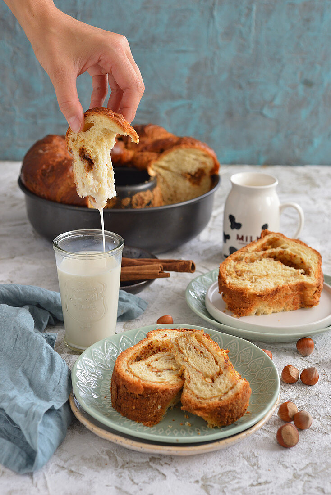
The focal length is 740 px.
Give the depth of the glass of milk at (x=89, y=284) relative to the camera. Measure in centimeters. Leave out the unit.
74.9
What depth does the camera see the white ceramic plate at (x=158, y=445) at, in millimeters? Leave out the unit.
614
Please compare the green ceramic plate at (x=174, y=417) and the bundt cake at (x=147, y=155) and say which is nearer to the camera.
green ceramic plate
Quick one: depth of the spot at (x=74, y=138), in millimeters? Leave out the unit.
765
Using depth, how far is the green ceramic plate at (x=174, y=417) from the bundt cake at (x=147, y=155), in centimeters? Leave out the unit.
54.4
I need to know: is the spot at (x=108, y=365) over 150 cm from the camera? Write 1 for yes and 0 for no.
0
